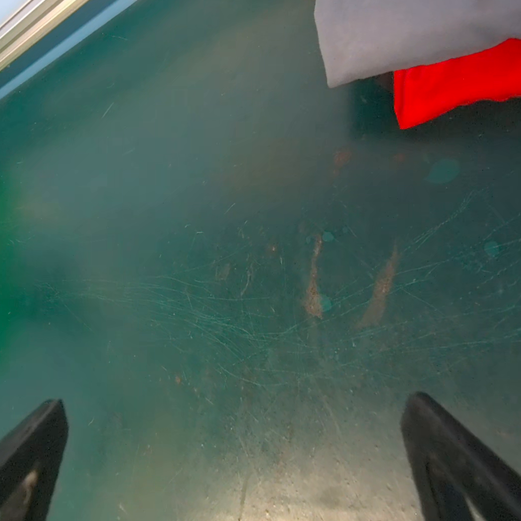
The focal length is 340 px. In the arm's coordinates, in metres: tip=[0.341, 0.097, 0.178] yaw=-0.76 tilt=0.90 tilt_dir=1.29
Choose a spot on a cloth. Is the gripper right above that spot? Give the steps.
Cloth: pixel (517, 68)
Going straight down, the gripper lands at: (339, 371)
Error right in the image ≈ 0.118 m
Error up in the image ≈ 0.152 m
Image right, in the arm's axes = (cos(yaw), sin(yaw)) = (cos(-0.76), sin(-0.76)) = (0.725, -0.689)
Image up, in the arm's axes = (-sin(yaw), cos(yaw)) = (0.689, 0.725)
Move = error right * image right + error up * image up = 0.118 * (0.725, -0.689) + 0.152 * (0.689, 0.725) = (0.190, 0.029) m
New position = tip + move = (0.341, 0.097) + (0.190, 0.029) = (0.531, 0.126) m
Distance to move = sqrt(0.190^2 + 0.029^2) = 0.192 m
Lined up (within 0.02 m)? 0.192 >= 0.02, so no
